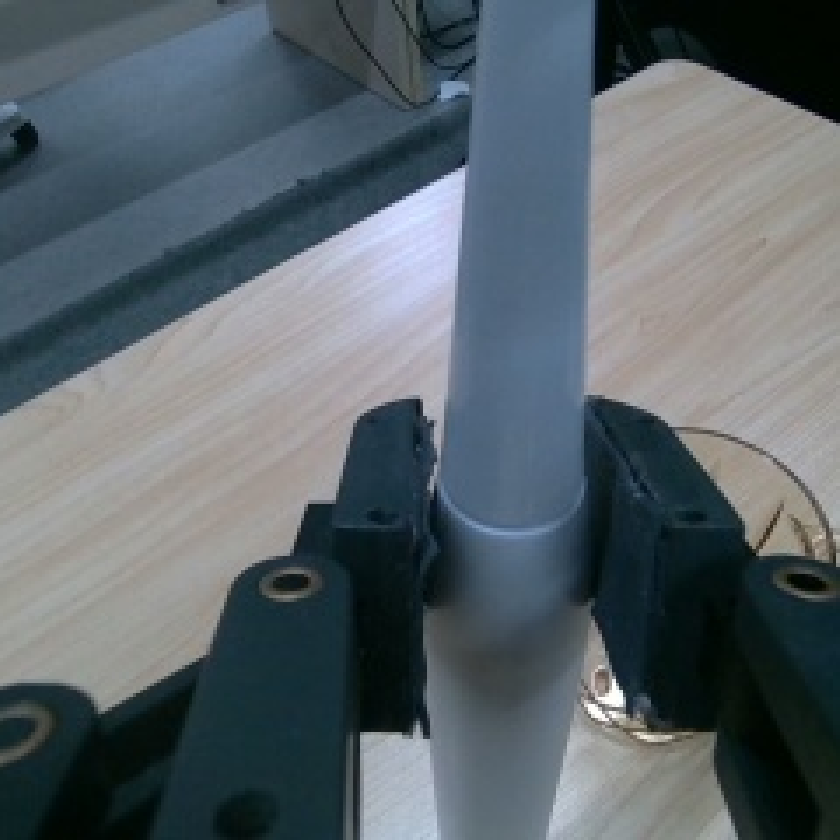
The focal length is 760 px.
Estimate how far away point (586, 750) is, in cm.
28.2
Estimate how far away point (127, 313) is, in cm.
135.2
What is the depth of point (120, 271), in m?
1.403
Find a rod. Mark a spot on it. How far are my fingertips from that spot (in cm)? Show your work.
Where the fingertips would meet: pixel (492, 470), depth: about 11.4 cm
Rod: pixel (505, 621), depth: about 9.3 cm
Ahead = object depth - fingertip depth = 9.3 - 11.4 = -2.1 cm
Right of the fingertips: about 0.0 cm
Down from the fingertips: about 1.7 cm
Distance = sqrt(ahead^2 + right^2 + down^2) = sqrt((-2.1)^2 + 0.0^2 + 1.7^2) = 2.7 cm
